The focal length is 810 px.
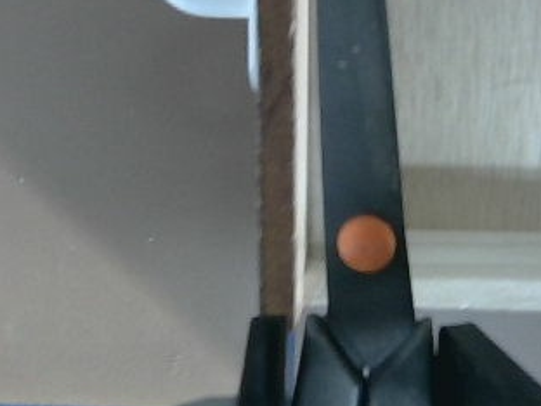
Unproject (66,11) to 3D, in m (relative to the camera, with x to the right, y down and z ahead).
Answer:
(-0.093, -0.088, 0.372)

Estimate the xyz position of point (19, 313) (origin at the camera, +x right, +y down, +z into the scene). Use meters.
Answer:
(-0.123, 0.054, 0.409)

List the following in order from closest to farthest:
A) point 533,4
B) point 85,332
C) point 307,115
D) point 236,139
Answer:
point 307,115, point 533,4, point 236,139, point 85,332

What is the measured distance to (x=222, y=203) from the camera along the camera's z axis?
15.38 inches

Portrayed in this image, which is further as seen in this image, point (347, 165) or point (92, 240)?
point (92, 240)

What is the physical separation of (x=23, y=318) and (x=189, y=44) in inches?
6.24

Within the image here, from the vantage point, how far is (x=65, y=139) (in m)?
0.387

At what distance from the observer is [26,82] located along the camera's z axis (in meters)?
0.381

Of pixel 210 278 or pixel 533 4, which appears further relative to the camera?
pixel 210 278

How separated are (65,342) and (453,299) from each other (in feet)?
0.778

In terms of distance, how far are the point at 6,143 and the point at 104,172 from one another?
4.8 centimetres

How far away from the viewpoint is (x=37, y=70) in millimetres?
379

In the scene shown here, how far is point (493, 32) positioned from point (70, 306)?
0.252m

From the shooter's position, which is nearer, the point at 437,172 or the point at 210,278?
the point at 437,172

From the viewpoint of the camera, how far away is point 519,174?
0.859 feet

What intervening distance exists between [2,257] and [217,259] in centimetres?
10.4

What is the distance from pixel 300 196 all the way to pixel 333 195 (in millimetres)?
51

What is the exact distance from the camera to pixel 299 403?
0.463ft

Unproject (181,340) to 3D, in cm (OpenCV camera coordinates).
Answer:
(-4.4, 6.8, 40.9)

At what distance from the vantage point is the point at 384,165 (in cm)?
13.7

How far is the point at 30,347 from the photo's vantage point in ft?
1.355

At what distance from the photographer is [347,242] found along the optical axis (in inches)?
5.48

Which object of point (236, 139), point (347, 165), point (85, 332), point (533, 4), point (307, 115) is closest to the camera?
point (347, 165)
